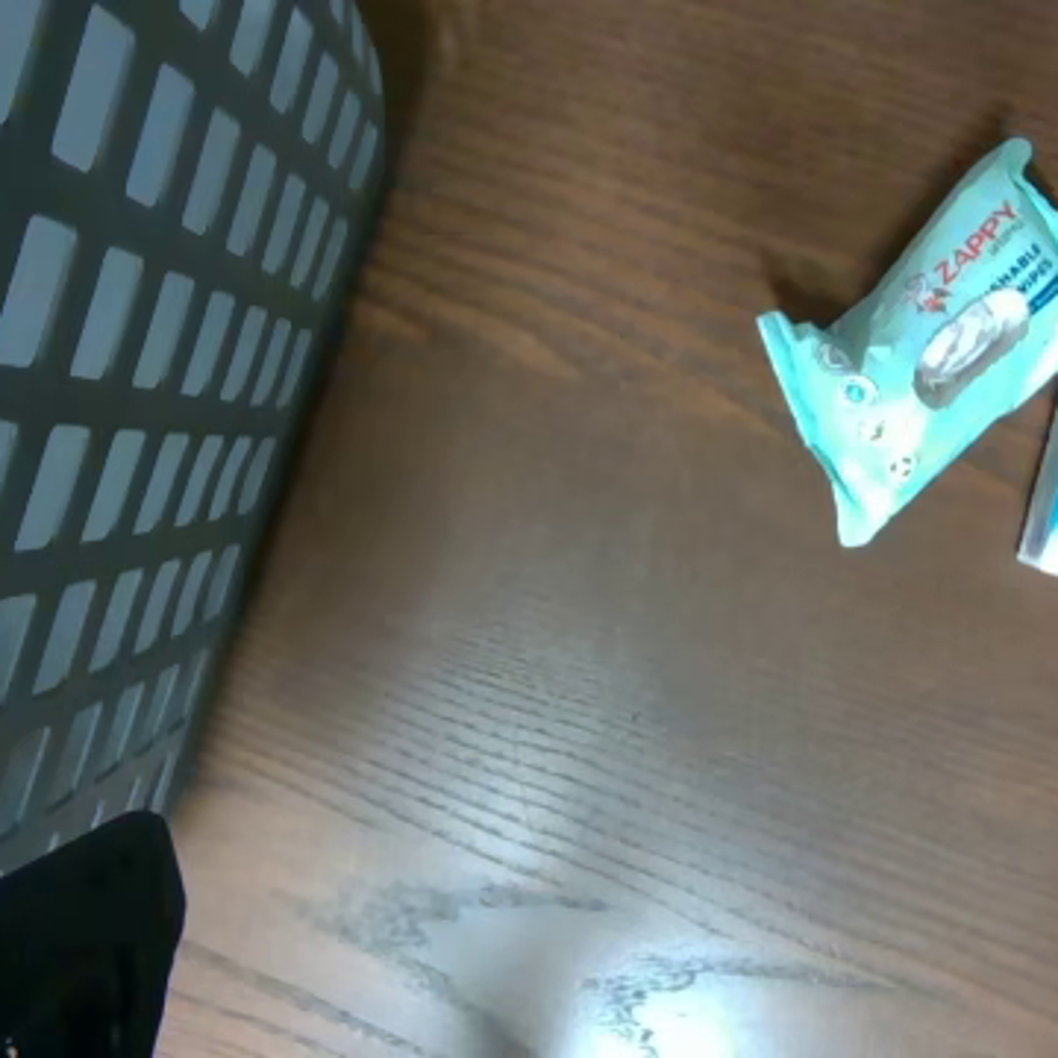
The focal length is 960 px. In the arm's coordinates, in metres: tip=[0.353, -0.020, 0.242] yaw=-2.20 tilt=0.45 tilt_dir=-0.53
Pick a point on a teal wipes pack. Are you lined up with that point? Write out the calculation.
Teal wipes pack: at (988, 310)
Going straight down, the gripper lands at: (659, 619)
Gap right in the image: about 0.102 m
Gap up in the image: about 0.101 m
Image right, in the arm's axes = (cos(yaw), sin(yaw)) = (cos(-2.20), sin(-2.20)) = (-0.589, -0.808)
Image up, in the arm's axes = (-sin(yaw), cos(yaw)) = (0.808, -0.589)
Move = gap right * image right + gap up * image up = 0.102 * (-0.589, -0.808) + 0.101 * (0.808, -0.589) = (0.022, -0.142) m
Goal = tip + move = (0.353, -0.020) + (0.022, -0.142) = (0.375, -0.162) m
Distance to move = sqrt(0.022^2 + (-0.142)^2) = 0.144 m
Lined up (within 0.02 m)? 0.144 >= 0.02, so no
